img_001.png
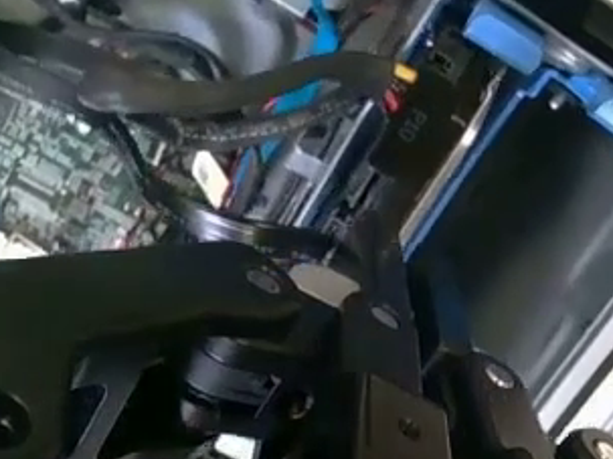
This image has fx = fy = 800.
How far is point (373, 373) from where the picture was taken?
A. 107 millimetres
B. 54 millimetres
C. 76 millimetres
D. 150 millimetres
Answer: A
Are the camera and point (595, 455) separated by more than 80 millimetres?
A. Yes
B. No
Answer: A
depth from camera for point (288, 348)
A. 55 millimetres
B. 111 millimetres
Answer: B
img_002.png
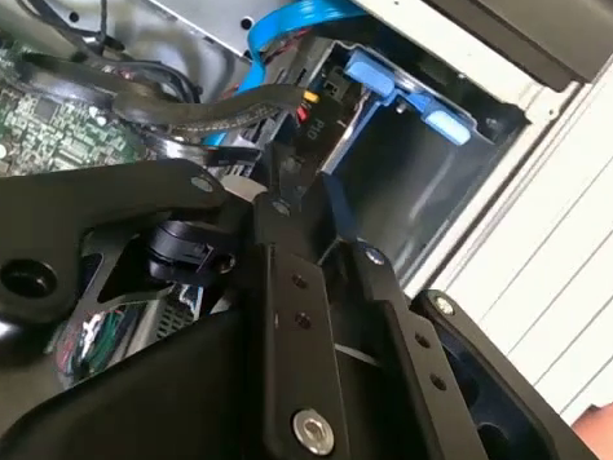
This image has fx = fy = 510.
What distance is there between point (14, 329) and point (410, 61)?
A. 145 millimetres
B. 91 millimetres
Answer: A
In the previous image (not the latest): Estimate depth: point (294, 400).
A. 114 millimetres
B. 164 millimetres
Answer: A
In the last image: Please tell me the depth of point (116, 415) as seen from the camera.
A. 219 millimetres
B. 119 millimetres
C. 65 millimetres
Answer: C
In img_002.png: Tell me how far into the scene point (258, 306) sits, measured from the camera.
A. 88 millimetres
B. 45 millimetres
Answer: A
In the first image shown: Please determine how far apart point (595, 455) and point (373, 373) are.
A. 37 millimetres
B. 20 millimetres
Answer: A
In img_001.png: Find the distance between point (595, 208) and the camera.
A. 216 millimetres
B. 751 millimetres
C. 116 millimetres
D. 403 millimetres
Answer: A
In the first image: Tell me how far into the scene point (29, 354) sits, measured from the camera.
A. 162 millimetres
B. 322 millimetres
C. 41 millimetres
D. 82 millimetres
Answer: D
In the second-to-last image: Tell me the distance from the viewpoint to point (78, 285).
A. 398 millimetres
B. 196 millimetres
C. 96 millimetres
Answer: C
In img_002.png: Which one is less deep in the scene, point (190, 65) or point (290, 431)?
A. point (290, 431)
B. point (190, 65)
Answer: A
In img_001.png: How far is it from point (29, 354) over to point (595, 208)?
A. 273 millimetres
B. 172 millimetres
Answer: B
